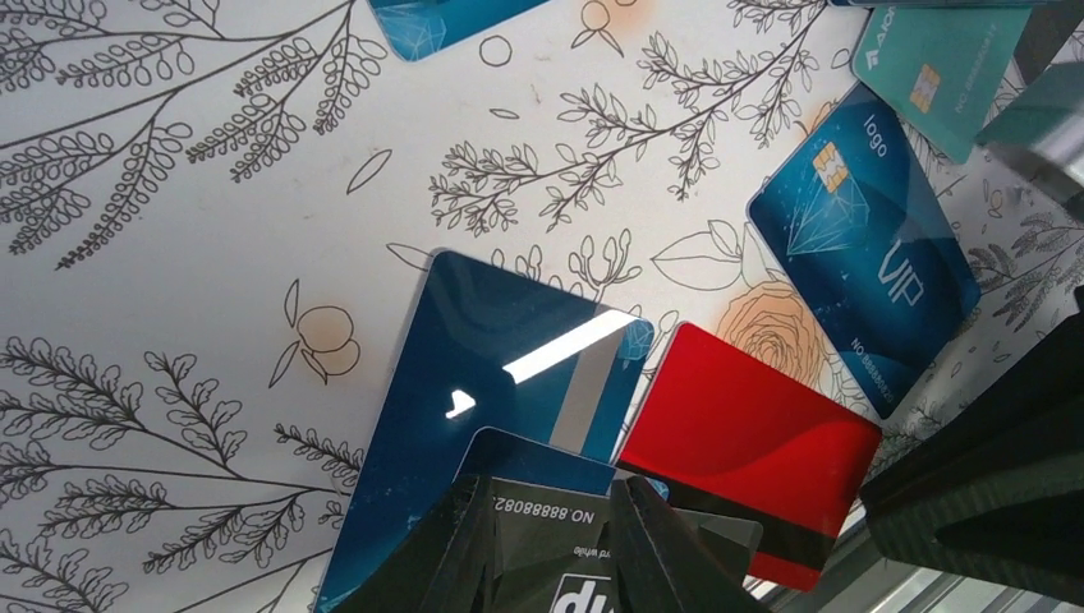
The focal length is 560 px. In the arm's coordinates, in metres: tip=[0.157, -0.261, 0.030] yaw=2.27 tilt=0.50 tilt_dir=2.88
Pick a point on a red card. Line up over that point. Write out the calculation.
Red card: at (754, 447)
Where the gripper would land: (506, 449)
Offset right in the image ≈ 0.068 m
Offset up in the image ≈ -0.012 m
Image right, in the arm's axes = (cos(yaw), sin(yaw)) = (cos(2.27), sin(2.27)) = (-0.644, 0.765)
Image up, in the arm's axes = (-sin(yaw), cos(yaw)) = (-0.765, -0.644)
Move = offset right × image right + offset up × image up = 0.068 × (-0.644, 0.765) + (-0.012) × (-0.765, -0.644) = (-0.035, 0.060) m
New position = tip + move = (0.157, -0.261) + (-0.035, 0.060) = (0.122, -0.201) m
Length of the move = √((-0.035)² + 0.060²) = 0.069 m
Lined up already (within 0.02 m)? 0.069 ≥ 0.02, so no
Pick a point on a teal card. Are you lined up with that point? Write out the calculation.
Teal card: at (931, 60)
Where the gripper would land: (506, 449)
Offset right in the image ≈ 0.121 m
Offset up in the image ≈ 0.089 m
Image right, in the arm's axes = (cos(yaw), sin(yaw)) = (cos(2.27), sin(2.27)) = (-0.644, 0.765)
Image up, in the arm's axes = (-sin(yaw), cos(yaw)) = (-0.765, -0.644)
Move = offset right × image right + offset up × image up = 0.121 × (-0.644, 0.765) + 0.089 × (-0.765, -0.644) = (-0.146, 0.035) m
New position = tip + move = (0.157, -0.261) + (-0.146, 0.035) = (0.011, -0.226) m
Length of the move = √((-0.146)² + 0.035²) = 0.150 m
Lined up (within 0.02 m)? 0.150 ≥ 0.02, so no
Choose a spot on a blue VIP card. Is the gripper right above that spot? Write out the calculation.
Blue VIP card: at (845, 211)
Where the gripper would land: (506, 449)
Offset right in the image ≈ 0.095 m
Offset up in the image ≈ 0.049 m
Image right, in the arm's axes = (cos(yaw), sin(yaw)) = (cos(2.27), sin(2.27)) = (-0.644, 0.765)
Image up, in the arm's axes = (-sin(yaw), cos(yaw)) = (-0.765, -0.644)
Move = offset right × image right + offset up × image up = 0.095 × (-0.644, 0.765) + 0.049 × (-0.765, -0.644) = (-0.099, 0.041) m
New position = tip + move = (0.157, -0.261) + (-0.099, 0.041) = (0.058, -0.220) m
Length of the move = √((-0.099)² + 0.041²) = 0.107 m
Lined up (within 0.02 m)? 0.107 ≥ 0.02, so no
